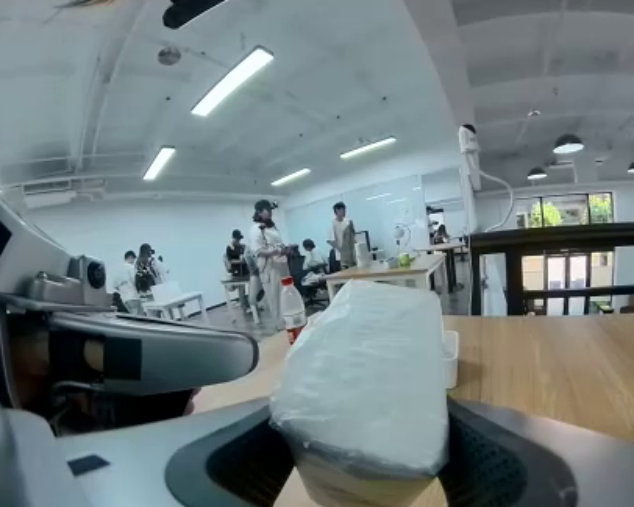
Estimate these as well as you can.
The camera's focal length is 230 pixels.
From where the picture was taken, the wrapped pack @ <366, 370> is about 7.0 cm away.
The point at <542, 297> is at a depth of 59.2 cm.
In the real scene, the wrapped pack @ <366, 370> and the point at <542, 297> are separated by 94.3 cm, point to point.
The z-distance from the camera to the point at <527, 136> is 383.6 cm.
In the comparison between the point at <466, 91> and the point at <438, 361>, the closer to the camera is the point at <438, 361>.
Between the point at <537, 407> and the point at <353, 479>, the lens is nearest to the point at <353, 479>.
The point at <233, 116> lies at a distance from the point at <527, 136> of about 609.6 cm.
